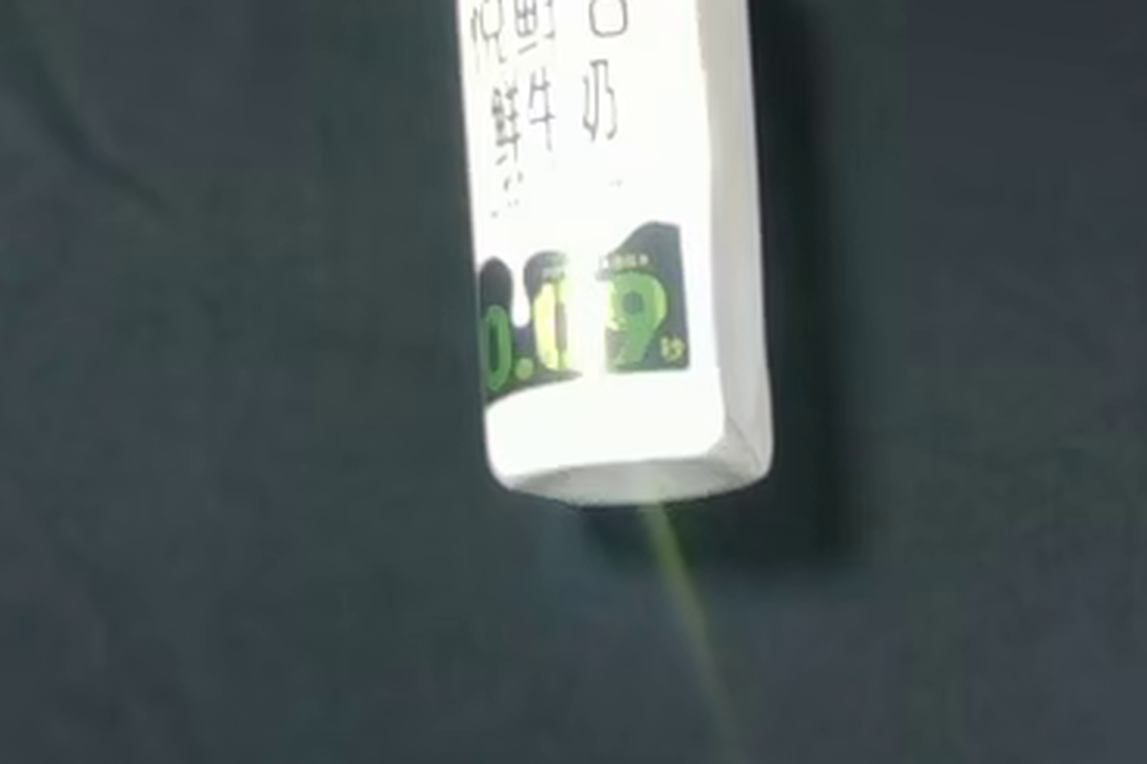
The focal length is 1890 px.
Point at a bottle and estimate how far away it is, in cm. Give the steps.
Location: (609, 176)
Endpoints: (464, 143), (753, 126)
Size in pixels = sqrt((753 - 464)^2 + (143 - 126)^2) = 289 px
Real size: about 5.6 cm
Depth = focal length * real size / size in pixels = 1890 * 5.6 / 289 = 36.6 cm
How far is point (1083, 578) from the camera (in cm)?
37.3
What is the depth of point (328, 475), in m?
0.389
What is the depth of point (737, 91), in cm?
36.6
